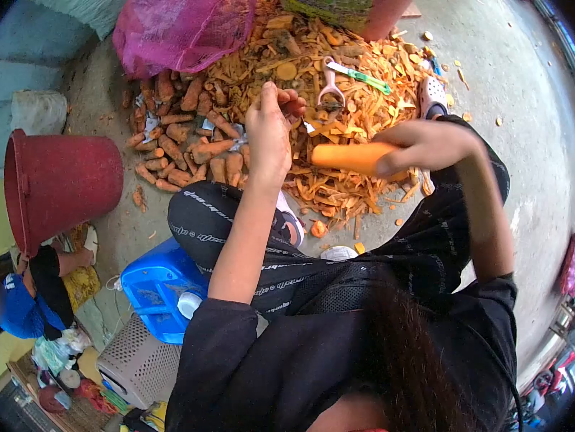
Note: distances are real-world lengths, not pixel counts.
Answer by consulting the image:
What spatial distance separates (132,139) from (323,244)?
2.634ft

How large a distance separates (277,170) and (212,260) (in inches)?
6.70

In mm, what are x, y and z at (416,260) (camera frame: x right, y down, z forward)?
(217, 74, 321)

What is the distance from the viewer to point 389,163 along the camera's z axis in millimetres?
200

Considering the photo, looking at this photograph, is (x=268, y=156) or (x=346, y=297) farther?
(x=346, y=297)

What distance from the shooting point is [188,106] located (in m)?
0.577

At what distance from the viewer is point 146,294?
495 millimetres

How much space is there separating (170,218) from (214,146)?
40.2cm

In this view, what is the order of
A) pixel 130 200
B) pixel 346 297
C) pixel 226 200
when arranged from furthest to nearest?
pixel 130 200 > pixel 226 200 > pixel 346 297

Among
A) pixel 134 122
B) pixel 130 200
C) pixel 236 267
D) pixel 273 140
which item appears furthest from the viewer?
pixel 130 200

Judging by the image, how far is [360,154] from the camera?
0.235m

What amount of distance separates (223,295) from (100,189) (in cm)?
79.4

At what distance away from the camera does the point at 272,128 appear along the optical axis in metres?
0.232

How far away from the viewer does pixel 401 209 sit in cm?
67.4

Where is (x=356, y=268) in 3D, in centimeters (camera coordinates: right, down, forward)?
(11.2, 8.4, 33.7)

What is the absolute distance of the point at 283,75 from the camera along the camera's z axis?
464 millimetres

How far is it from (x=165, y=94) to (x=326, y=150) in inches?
24.45

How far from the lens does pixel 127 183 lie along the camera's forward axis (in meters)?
0.758

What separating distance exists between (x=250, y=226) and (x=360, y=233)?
53.3 cm

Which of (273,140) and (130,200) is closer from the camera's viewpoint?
(273,140)

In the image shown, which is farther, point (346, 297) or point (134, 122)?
point (134, 122)

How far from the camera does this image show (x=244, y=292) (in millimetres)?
301

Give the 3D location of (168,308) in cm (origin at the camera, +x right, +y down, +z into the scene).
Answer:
(-29.8, 23.3, 46.3)
